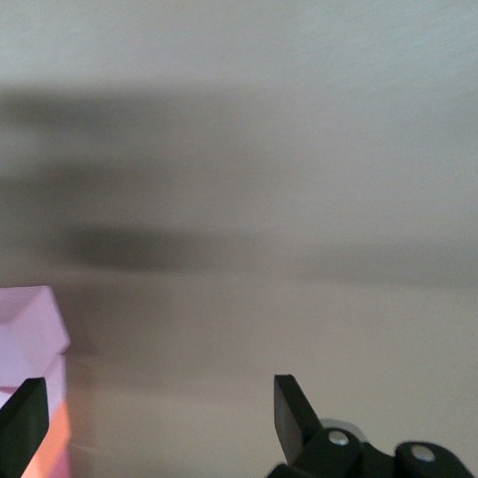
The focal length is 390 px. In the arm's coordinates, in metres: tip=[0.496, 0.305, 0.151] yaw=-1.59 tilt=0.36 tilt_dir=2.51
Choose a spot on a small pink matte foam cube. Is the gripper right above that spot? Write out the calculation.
Small pink matte foam cube: at (11, 334)
Where the gripper would land: (213, 241)
Gap right in the picture ≈ -0.140 m
Gap up in the picture ≈ -0.058 m
Picture right, in the arm's axes = (cos(yaw), sin(yaw)) = (cos(-1.59), sin(-1.59)) = (-0.019, -1.000)
Picture up, in the arm's axes = (-sin(yaw), cos(yaw)) = (1.000, -0.019)
Move = gap right * picture right + gap up * picture up = -0.140 * (-0.019, -1.000) + (-0.058) * (1.000, -0.019) = (-0.055, 0.141) m
Goal = tip + move = (0.496, 0.305) + (-0.055, 0.141) = (0.441, 0.446) m
Length of the move = sqrt((-0.055)^2 + 0.141^2) = 0.151 m
Lined up (within 0.02 m)? 0.151 >= 0.02, so no
